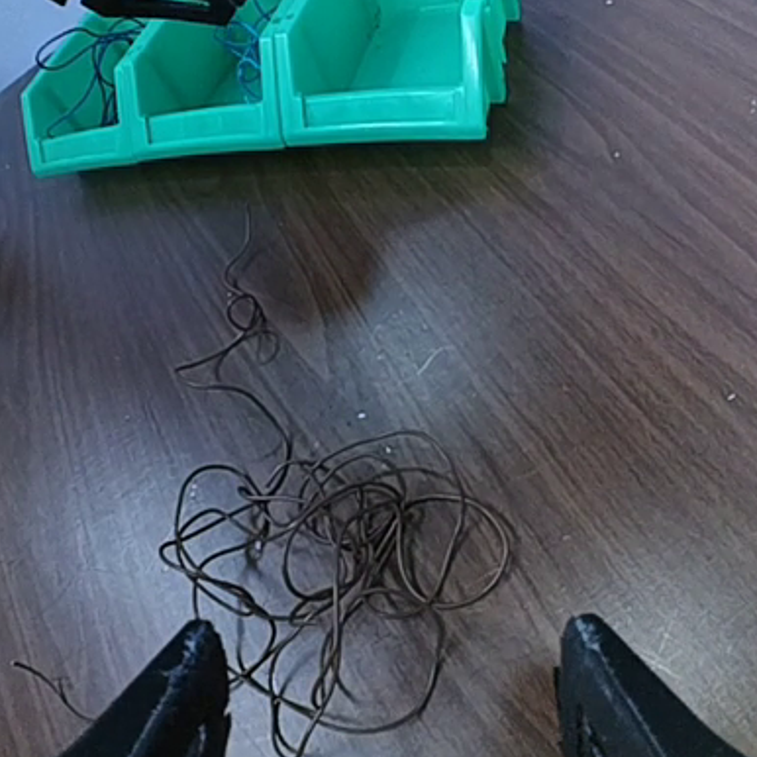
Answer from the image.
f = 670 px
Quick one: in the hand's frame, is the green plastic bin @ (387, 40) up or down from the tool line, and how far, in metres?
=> Move the gripper 0.076 m up.
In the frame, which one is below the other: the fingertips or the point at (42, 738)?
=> The point at (42, 738) appears below the fingertips in the frame.
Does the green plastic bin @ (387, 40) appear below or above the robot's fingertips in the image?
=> In the image, the green plastic bin @ (387, 40) is above the robot's fingertips.
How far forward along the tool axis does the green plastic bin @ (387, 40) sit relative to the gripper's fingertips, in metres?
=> 0.432 m or so.
